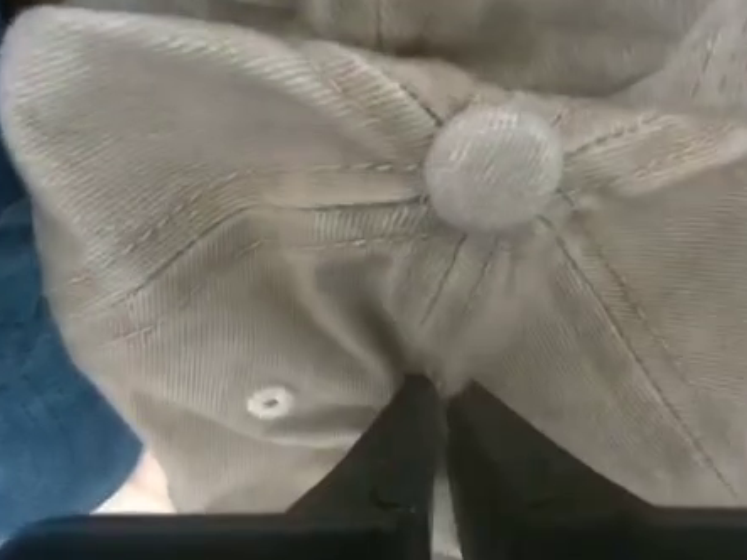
Jaw opening for the top button @ (491, 169)? (in centimeters)

2.2 cm

Any idea how far the top button @ (491, 169) is from the tan hat @ (338, 218)? (in centimeters)

2.7 cm

